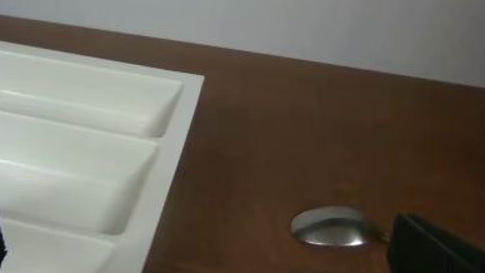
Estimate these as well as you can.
how far left or right do the fingers have to go to be in line with the metal spoon near (335, 226)
(Unit: m)
Right by 0.116 meters.
